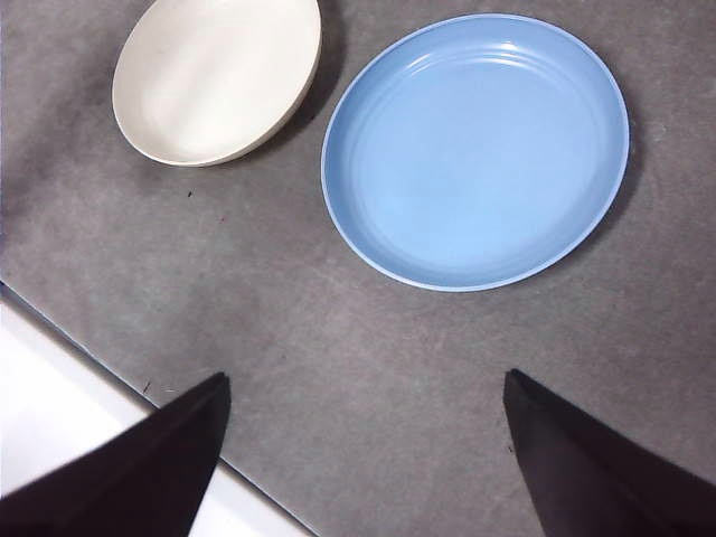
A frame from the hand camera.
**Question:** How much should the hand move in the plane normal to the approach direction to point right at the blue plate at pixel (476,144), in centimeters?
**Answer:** The sideways and vertical offset from the gripper's axis to the blue plate at pixel (476,144) is 7.5 centimeters to the right and 2.4 centimeters up.

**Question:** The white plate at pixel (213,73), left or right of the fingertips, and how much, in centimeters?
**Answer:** Taken left-right from the claw, the white plate at pixel (213,73) is located 13.4 centimeters to the left.

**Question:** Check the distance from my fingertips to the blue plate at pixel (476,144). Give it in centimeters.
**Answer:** Right now, the blue plate at pixel (476,144) is 26.6 centimeters from the gripper tips.

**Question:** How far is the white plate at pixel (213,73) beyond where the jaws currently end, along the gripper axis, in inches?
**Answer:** Along where the gripper points, the separation between its tips and the white plate at pixel (213,73) is 14.5 inches.

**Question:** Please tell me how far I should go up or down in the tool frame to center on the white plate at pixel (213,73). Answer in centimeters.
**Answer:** The gripper's vertical error to the white plate at pixel (213,73), expressed in its own frame, is 7.0 centimeters up.

